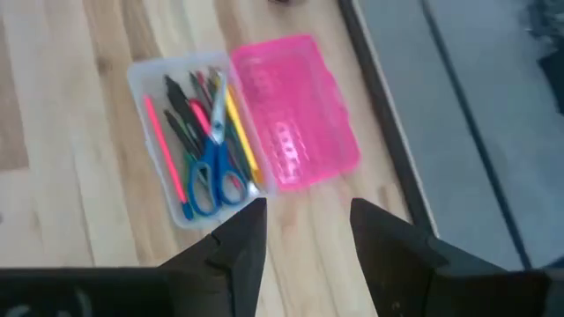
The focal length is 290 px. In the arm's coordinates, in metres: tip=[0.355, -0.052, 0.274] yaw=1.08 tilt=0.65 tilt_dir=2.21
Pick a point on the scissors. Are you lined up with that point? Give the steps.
Scissors: pixel (224, 186)
Spot straight below the gripper: (224, 220)
Gap right in the picture ≈ -0.003 m
Gap up in the picture ≈ 0.045 m
Picture right, in the arm's axes = (cos(yaw), sin(yaw)) = (cos(1.08), sin(1.08)) = (0.471, 0.882)
Picture up, in the arm's axes = (-sin(yaw), cos(yaw)) = (-0.882, 0.471)
Move = gap right × picture right + gap up × picture up = -0.003 × (0.471, 0.882) + 0.045 × (-0.882, 0.471) = (-0.041, 0.019) m
Target = tip + move = (0.355, -0.052) + (-0.041, 0.019) = (0.314, -0.033) m
Length of the move = √((-0.041)² + 0.019²) = 0.045 m
Lined up (within 0.02 m)? 0.045 ≥ 0.02, so no
